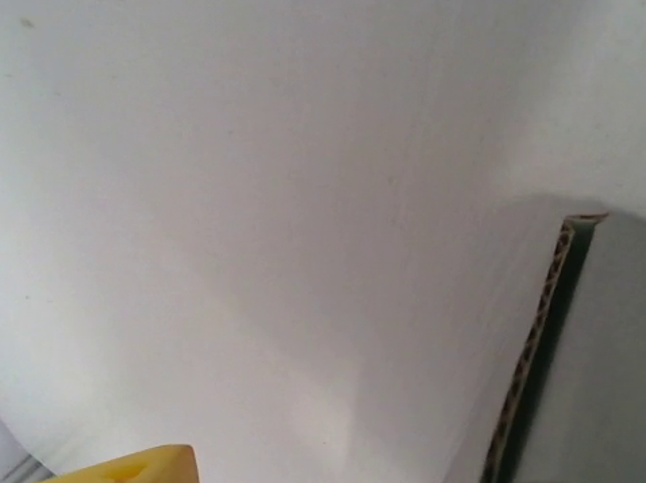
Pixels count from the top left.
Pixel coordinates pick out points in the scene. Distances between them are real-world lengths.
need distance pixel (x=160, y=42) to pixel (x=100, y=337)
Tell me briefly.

Pixel (x=160, y=42) and pixel (x=100, y=337) sit about 15.2 cm from each other.

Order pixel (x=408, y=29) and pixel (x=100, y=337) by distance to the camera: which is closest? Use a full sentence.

Weighing pixel (x=408, y=29) against pixel (x=100, y=337) for camera distance, the nearer is pixel (x=408, y=29).

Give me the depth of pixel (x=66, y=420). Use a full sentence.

The distance from the camera to pixel (x=66, y=420) comes out to 36.1 cm.

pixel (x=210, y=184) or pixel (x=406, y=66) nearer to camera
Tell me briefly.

Depth-wise, of pixel (x=210, y=184) and pixel (x=406, y=66), the nearer is pixel (x=406, y=66).

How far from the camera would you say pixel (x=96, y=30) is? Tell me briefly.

Pixel (x=96, y=30) appears at a camera distance of 10.8 cm.

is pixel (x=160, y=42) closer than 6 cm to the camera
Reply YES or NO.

NO

